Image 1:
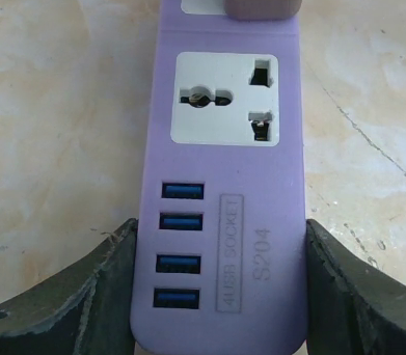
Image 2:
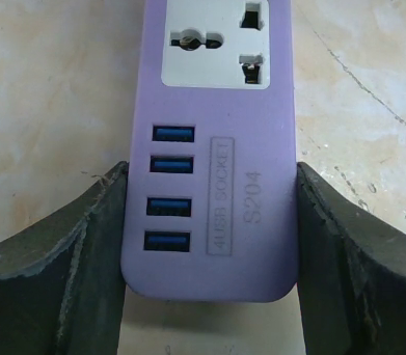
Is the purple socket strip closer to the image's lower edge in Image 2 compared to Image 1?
no
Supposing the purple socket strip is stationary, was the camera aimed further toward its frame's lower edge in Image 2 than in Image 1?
yes
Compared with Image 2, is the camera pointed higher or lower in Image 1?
higher
